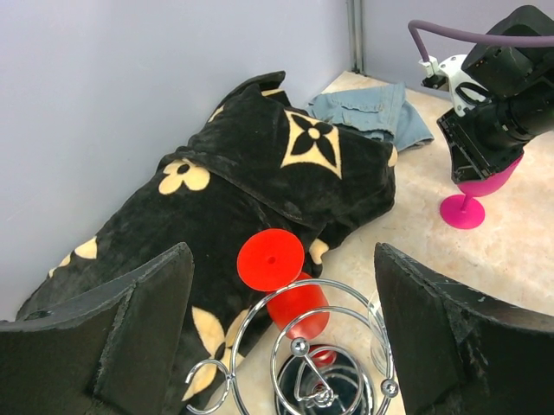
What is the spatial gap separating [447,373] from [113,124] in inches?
23.64

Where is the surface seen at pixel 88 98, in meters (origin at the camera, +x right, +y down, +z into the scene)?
(-0.295, -0.169, 0.513)

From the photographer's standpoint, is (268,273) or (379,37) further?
(379,37)

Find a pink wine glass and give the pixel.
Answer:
[463,207]

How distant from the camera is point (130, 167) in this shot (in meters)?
0.614

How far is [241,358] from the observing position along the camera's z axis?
0.485 meters

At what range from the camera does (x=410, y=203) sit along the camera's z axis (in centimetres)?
64.8

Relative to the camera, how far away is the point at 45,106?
47.9cm

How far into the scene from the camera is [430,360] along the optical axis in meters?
0.091

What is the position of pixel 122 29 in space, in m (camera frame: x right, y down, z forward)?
(-0.240, -0.269, 0.505)

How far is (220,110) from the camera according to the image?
651 mm

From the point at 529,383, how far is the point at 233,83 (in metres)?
0.714

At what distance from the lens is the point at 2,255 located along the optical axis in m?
0.524

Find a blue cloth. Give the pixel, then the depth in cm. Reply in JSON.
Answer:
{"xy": [372, 112], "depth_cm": 78.3}

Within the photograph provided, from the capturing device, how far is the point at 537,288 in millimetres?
512

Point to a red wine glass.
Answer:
[294, 298]

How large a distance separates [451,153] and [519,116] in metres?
0.124

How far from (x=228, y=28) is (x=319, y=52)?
0.293 metres

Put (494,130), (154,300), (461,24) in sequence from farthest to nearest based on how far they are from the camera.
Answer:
(461,24) > (494,130) > (154,300)

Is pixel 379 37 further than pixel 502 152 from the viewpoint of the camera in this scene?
Yes
